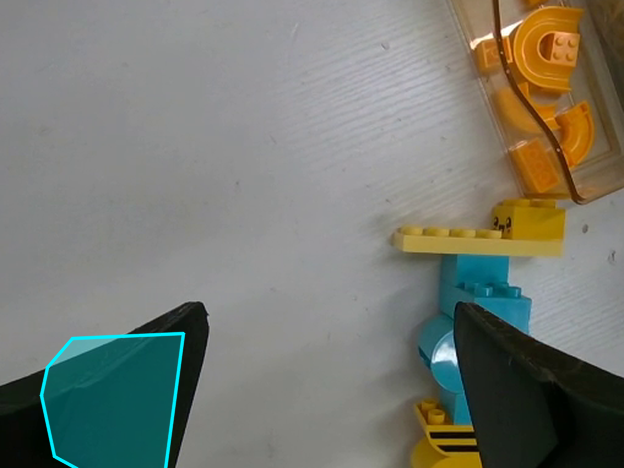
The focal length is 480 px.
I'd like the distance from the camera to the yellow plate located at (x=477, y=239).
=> Maybe 0.269 m.
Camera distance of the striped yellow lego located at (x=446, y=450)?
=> Maybe 0.260 m.
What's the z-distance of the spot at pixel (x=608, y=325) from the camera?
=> I'd say 0.304 m.
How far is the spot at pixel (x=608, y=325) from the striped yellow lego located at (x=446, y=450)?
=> They're about 0.144 m apart.
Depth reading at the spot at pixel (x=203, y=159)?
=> Looks like 0.295 m.
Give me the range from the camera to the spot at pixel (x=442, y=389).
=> Looks like 0.272 m.
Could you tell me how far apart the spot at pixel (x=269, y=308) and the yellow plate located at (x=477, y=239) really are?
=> Best guess: 0.133 m.
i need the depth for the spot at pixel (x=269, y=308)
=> Close to 0.300 m.
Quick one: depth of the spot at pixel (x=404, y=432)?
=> That's 0.306 m.
